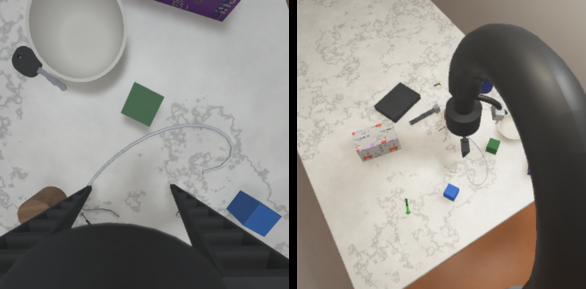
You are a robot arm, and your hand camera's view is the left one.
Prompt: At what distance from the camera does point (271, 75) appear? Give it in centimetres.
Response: Around 15.5 centimetres.

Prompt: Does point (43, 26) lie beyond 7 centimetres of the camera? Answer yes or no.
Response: Yes.

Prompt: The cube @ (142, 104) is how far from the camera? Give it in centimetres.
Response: Around 12.4 centimetres.

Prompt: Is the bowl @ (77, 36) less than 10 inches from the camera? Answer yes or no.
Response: Yes.

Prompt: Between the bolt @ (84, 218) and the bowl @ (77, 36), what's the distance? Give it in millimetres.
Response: Around 205 millimetres.

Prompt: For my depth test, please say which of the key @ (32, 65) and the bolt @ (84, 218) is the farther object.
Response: The bolt.

